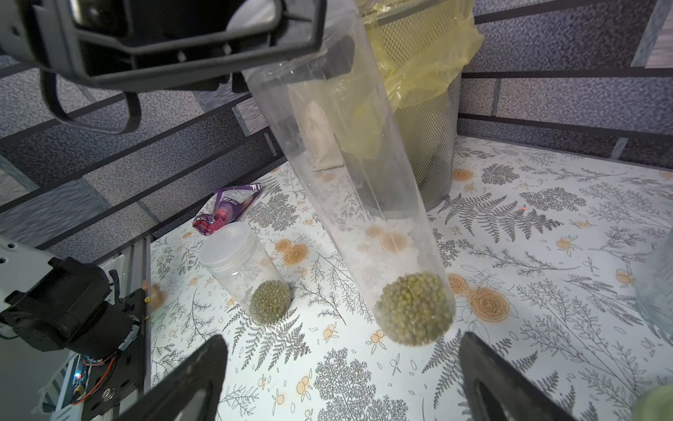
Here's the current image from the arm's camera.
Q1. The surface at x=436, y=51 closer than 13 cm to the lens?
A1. No

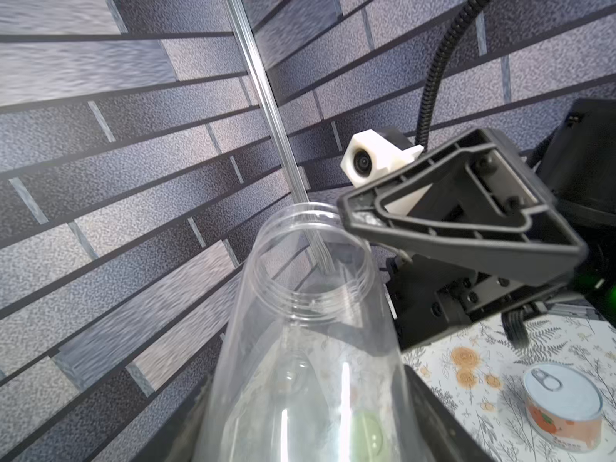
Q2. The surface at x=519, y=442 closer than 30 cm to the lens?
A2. No

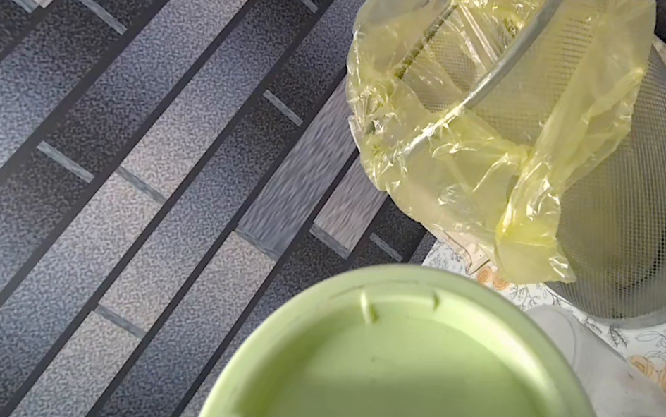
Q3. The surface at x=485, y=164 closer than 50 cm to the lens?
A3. Yes

